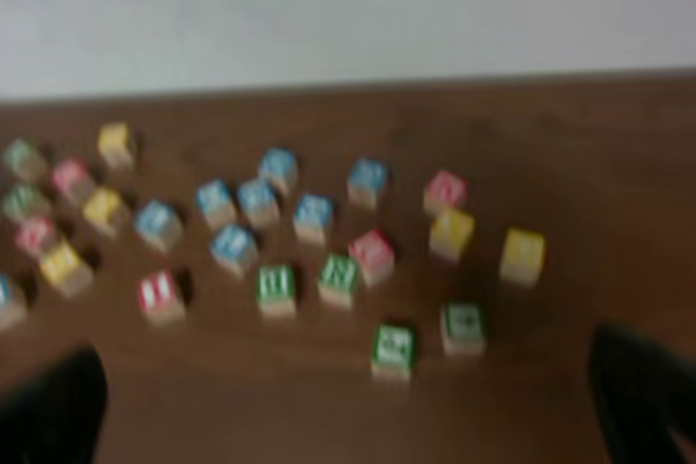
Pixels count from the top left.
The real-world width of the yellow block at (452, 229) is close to 33 mm.
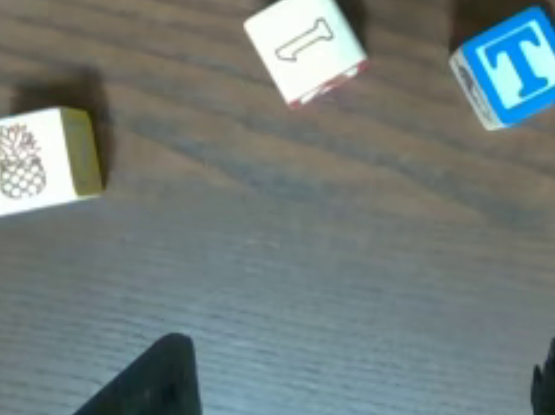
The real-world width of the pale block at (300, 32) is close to 29 mm.
